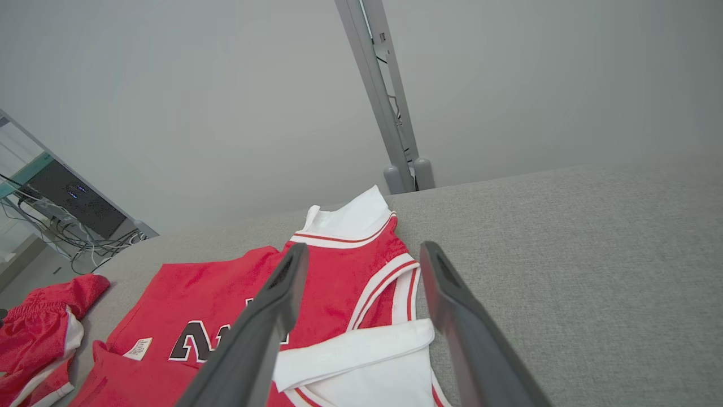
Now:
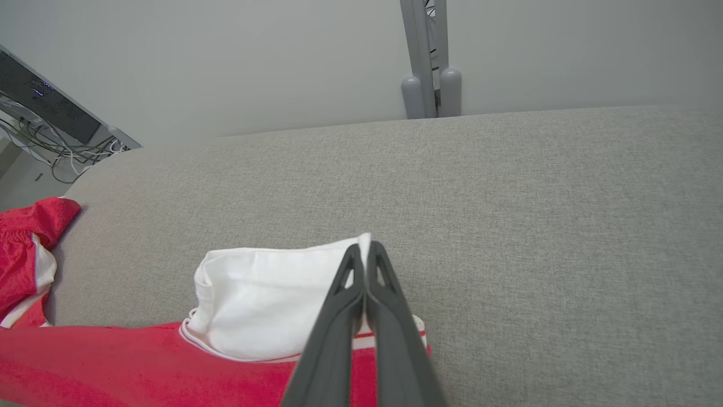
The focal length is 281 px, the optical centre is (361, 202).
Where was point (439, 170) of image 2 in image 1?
[407, 227]
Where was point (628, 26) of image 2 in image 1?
[552, 115]
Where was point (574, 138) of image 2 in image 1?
[505, 196]
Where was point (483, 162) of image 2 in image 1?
[439, 218]
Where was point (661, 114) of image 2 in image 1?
[570, 172]
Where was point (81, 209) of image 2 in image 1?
[110, 285]
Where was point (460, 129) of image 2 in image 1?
[423, 197]
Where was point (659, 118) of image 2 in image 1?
[568, 175]
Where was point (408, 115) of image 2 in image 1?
[394, 196]
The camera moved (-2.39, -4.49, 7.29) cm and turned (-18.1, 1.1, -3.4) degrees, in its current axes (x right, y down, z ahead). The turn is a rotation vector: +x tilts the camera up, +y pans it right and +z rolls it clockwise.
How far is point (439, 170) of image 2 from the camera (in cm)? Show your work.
In image 1: (407, 227)
Lens distortion: small
Without the rotation = (407, 227) rotated by (18.1, -1.1, 3.4) degrees = (403, 140)
Disparity in x = 403 - 439 = -36 px
Pixels from centre = 403 - 361 = 42 px
Depth = (focal length * move right - pixels from centre * move ahead) / disparity = (281 * (-2.39) - 42 * 7.29) / (-36) = (-671.59 - 306.18) / (-36) = -977.77 / (-36) = 27.2 cm
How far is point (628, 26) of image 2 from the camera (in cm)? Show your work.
In image 1: (552, 115)
Lens distortion: too large to triangulate
Depth ~ 39.7 cm
